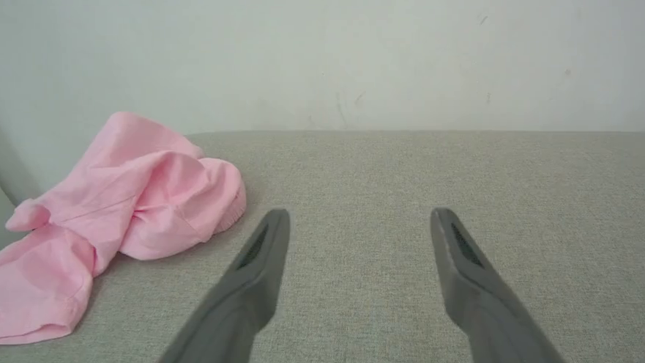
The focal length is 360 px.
From the viewpoint of this photo, the surface at 636,194 is 31.1 centimetres away.
From the viewpoint of this photo, the surface at 295,59 is 62.3 centimetres away.
From the viewpoint of this photo, the surface at 300,119 is 68.8 centimetres away.
From the viewpoint of this photo, the surface at 471,278 is 7.4 centimetres away.
From the viewpoint of this photo, the surface at 23,331 is 29.0 centimetres away.
From the viewpoint of this photo, the surface at 415,177 is 37.4 centimetres away.
